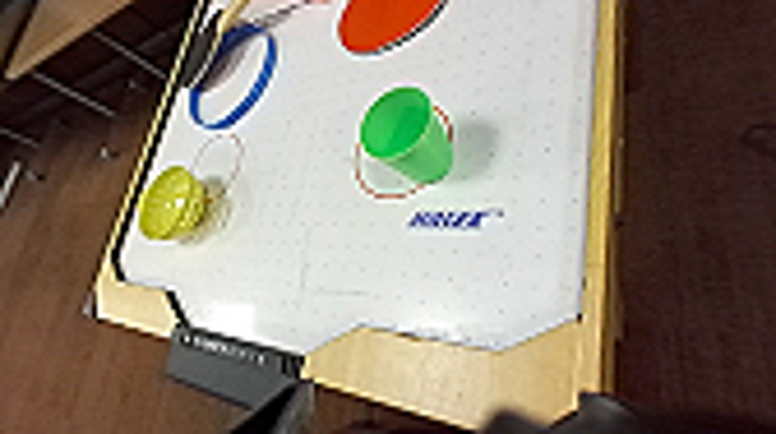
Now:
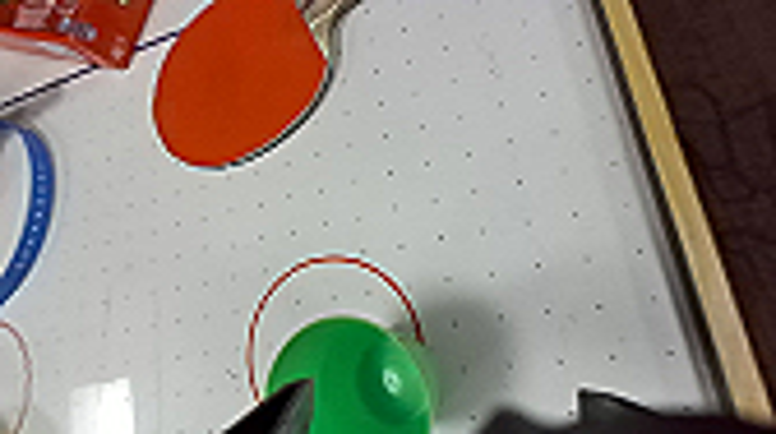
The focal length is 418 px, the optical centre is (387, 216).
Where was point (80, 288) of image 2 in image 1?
[277, 116]
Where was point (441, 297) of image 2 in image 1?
[467, 121]
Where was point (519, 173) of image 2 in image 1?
[530, 58]
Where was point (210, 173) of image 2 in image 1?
[360, 57]
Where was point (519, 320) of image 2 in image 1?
[504, 133]
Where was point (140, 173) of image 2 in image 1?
[324, 57]
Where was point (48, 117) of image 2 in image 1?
[280, 27]
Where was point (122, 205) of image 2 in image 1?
[310, 74]
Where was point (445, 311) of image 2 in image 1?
[467, 129]
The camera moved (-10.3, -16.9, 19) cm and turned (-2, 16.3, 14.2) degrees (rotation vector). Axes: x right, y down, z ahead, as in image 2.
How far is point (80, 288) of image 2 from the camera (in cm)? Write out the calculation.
Same point in image 1: (277, 116)
Lens distortion: small
Without the rotation = (277, 116) rotated by (2, -16.3, -14.2) degrees = (107, 136)
Shift in y = 136 − 288 = -152 px
Pixels from centre = 136 − 216 = -80 px
Depth = (focal length × move down − pixels from centre × move ahead) / shift = (418 × (-16.9) − (-80) × 19) / (-152) = (-7064.2 − (-1520)) / (-152) = -5544.2 / (-152) = 36.5 cm
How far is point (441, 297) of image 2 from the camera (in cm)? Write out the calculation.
Same point in image 1: (467, 121)
Lens distortion: small
Without the rotation = (467, 121) rotated by (2, -16.3, -14.2) degrees = (321, 104)
Shift in y = 104 − 297 = -193 px
Pixels from centre = 104 − 216 = -112 px
Depth = (focal length × move down − pixels from centre × move ahead) / shift = (418 × (-16.9) − (-112) × 19) / (-193) = (-7064.2 − (-2128)) / (-193) = -4936.2 / (-193) = 25.6 cm
